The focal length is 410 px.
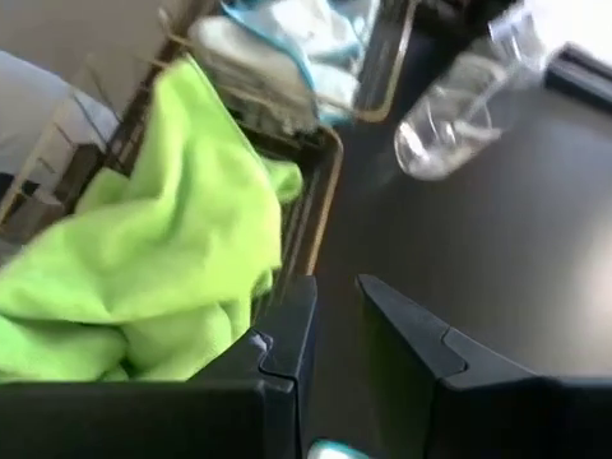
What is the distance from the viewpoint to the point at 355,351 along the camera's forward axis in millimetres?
434

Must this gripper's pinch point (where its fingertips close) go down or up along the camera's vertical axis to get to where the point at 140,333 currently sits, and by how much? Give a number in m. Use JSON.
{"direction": "down", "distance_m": 0.059}

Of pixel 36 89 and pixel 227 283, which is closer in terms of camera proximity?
pixel 227 283

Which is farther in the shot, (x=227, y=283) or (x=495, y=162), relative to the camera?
(x=495, y=162)

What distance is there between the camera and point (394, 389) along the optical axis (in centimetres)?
7.9

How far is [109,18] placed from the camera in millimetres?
1405

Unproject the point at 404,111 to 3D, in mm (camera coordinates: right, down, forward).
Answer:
(132, -157, 552)

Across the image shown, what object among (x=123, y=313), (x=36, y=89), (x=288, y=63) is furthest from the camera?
(x=36, y=89)

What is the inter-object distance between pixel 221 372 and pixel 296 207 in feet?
1.349

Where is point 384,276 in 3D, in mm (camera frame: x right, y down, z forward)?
(88, 52, 469)

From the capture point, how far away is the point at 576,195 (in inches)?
23.04

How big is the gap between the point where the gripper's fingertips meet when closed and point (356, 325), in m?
0.347

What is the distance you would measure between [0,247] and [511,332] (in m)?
0.772

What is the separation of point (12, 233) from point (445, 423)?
80.9 cm

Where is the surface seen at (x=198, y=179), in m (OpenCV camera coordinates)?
(-0.084, -0.039, 0.322)

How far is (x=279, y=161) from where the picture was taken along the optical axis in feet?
1.584

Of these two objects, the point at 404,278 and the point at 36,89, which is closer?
the point at 404,278

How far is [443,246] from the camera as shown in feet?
1.644

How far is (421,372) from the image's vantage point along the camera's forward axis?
66 millimetres

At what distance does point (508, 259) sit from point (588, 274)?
0.409 ft

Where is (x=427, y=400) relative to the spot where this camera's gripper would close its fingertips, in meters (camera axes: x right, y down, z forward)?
(0.009, 0.009, -0.044)

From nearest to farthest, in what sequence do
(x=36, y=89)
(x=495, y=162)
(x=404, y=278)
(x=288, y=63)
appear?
1. (x=288, y=63)
2. (x=404, y=278)
3. (x=495, y=162)
4. (x=36, y=89)

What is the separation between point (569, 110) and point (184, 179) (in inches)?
24.12

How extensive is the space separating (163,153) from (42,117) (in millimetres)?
482

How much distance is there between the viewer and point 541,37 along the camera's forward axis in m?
0.332

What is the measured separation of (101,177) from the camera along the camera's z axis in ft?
1.208

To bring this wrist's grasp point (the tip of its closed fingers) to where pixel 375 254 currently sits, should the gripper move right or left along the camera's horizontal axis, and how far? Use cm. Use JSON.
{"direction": "right", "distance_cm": 6.9}
